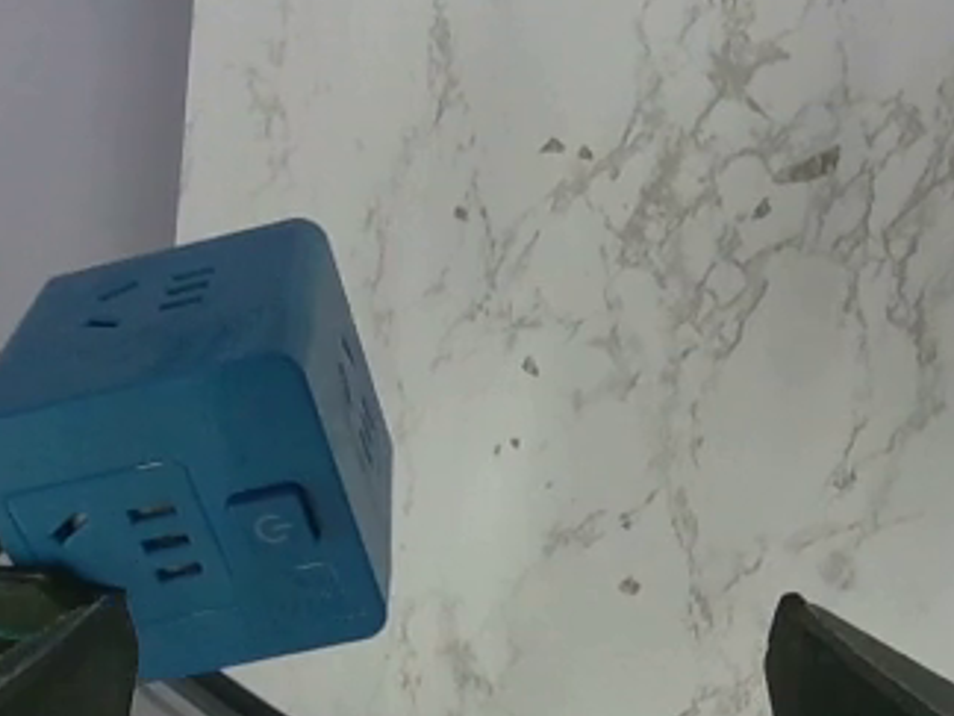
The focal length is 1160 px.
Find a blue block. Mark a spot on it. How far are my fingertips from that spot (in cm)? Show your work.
Where the fingertips would meet: pixel (448, 629), depth ~ 14.9 cm
Blue block: pixel (169, 437), depth ~ 18.1 cm
Forward = object depth - fingertip depth = 18.1 - 14.9 = 3.2 cm
Right of the fingertips ~ -4.4 cm
Down from the fingertips ~ -2.6 cm
Distance = sqrt(forward**2 + right**2 + down**2) = sqrt(3.2**2 + (-4.4)**2 + (-2.6)**2) = 6.0 cm
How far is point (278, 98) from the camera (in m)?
0.647
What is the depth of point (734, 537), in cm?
41.1
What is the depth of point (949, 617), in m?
0.350
